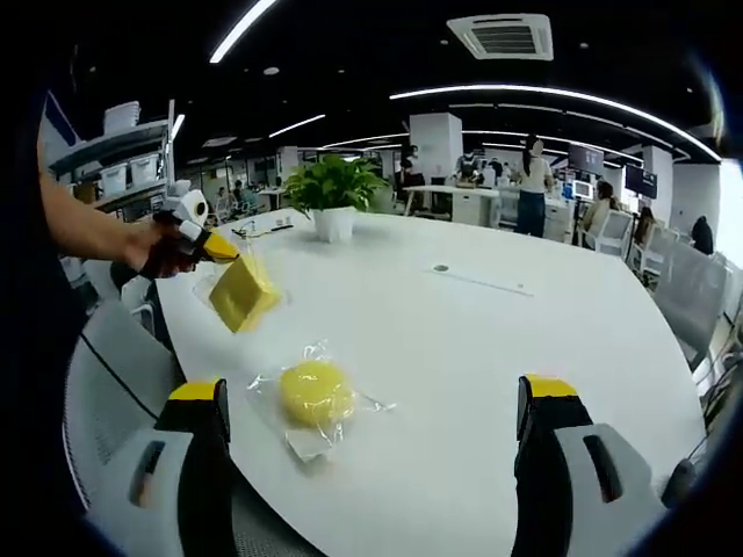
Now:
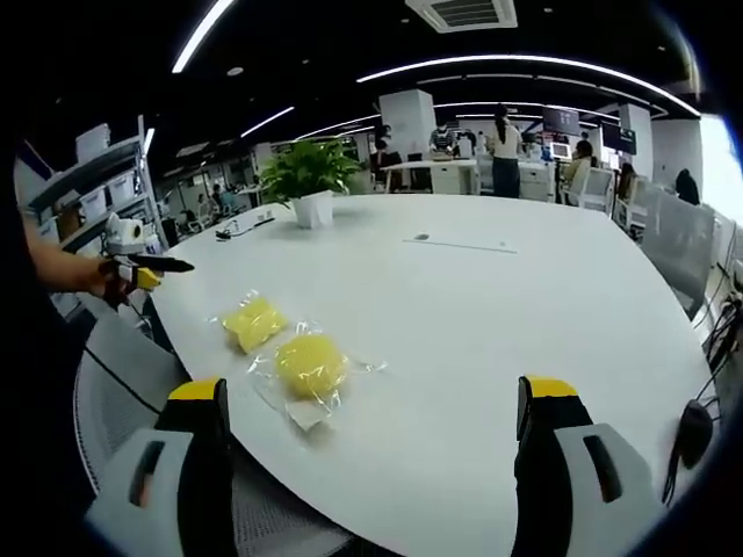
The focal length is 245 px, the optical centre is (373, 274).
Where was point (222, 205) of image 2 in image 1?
[241, 202]
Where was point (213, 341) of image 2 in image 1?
[214, 348]
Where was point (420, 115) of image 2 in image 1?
[448, 139]
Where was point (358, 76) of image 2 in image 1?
[391, 92]
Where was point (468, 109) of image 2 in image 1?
[495, 138]
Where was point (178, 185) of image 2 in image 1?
[200, 174]
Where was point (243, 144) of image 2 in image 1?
[270, 144]
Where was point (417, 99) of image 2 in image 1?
[447, 122]
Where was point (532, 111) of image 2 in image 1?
[558, 147]
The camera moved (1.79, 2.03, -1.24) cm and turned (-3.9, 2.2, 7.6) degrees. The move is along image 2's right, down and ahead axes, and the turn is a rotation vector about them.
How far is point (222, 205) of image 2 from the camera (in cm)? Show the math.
In image 1: (241, 202)
Lens distortion: too large to triangulate
Depth ≈ 485.7 cm
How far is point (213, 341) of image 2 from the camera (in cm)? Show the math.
In image 1: (214, 348)
Lens distortion: too large to triangulate
Depth ≈ 36.0 cm
